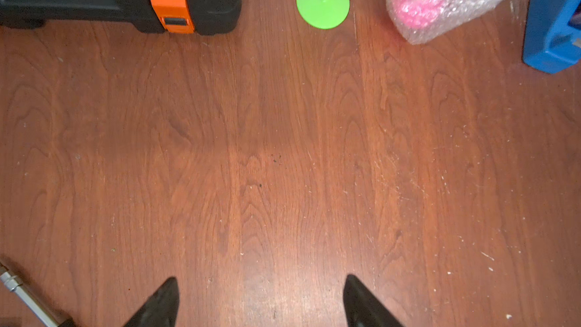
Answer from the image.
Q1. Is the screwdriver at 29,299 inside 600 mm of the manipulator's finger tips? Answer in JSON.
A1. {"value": true}

